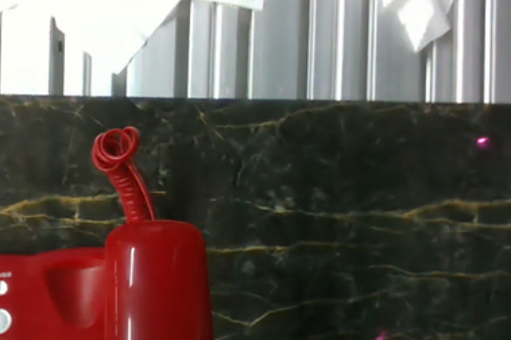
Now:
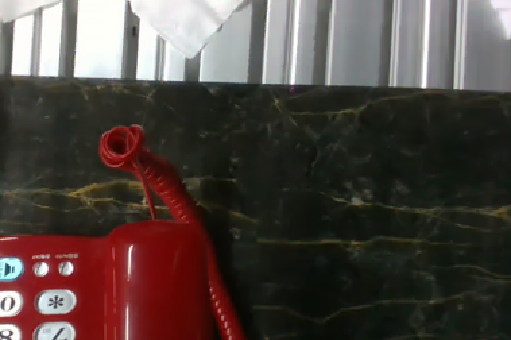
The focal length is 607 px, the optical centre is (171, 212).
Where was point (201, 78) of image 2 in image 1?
[128, 93]
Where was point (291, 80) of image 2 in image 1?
[215, 92]
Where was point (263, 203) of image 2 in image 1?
[192, 213]
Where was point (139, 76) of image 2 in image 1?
[67, 91]
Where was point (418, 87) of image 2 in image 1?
[333, 97]
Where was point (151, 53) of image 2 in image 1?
[78, 68]
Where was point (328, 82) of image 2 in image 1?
[250, 95]
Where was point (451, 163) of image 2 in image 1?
[365, 170]
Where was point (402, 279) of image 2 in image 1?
[324, 281]
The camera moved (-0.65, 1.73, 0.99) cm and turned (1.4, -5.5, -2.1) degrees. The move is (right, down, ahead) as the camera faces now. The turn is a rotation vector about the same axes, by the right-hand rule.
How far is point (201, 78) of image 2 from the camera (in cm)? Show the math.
Same point in image 1: (128, 93)
Lens distortion: small
With the camera's turn undone = (128, 93) rotated by (-1.4, 5.5, 2.1) degrees = (190, 108)
Shift in y = 108 - 78 = 30 px
Pixels from centre = 108 - 212 = -104 px
Depth = (focal length × move down - pixels from centre × move ahead) / shift = (607 × 1.73 - (-104) × 0.99) / 30 = (1050.11 - (-102.96)) / 30 = 1153.07 / 30 = 38.4 cm
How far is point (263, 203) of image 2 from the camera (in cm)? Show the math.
Same point in image 1: (192, 213)
Lens distortion: small
With the camera's turn undone = (192, 213) rotated by (-1.4, 5.5, 2.1) degrees = (250, 230)
Shift in y = 230 - 203 = 27 px
Pixels from centre = 230 - 212 = 18 px
Depth = (focal length × move down - pixels from centre × move ahead) / shift = (607 × 1.73 - 18 × 0.99) / 27 = (1050.11 - 17.82) / 27 = 1032.29 / 27 = 38.2 cm
